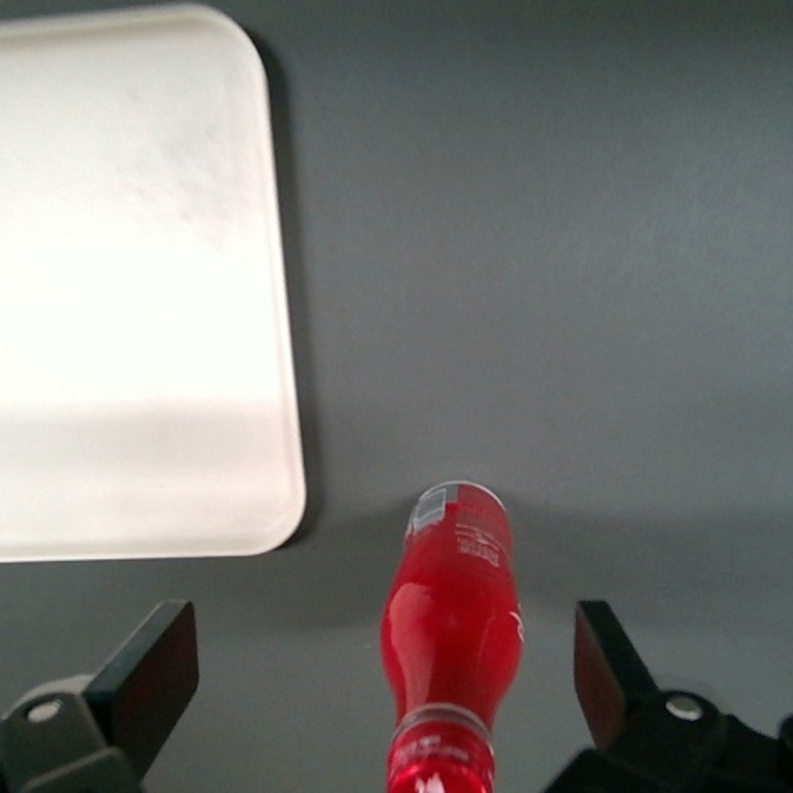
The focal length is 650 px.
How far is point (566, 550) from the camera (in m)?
0.33
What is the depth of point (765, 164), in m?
0.30
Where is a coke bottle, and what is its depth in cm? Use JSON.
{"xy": [453, 618], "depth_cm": 20.2}
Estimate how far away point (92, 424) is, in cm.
33.5
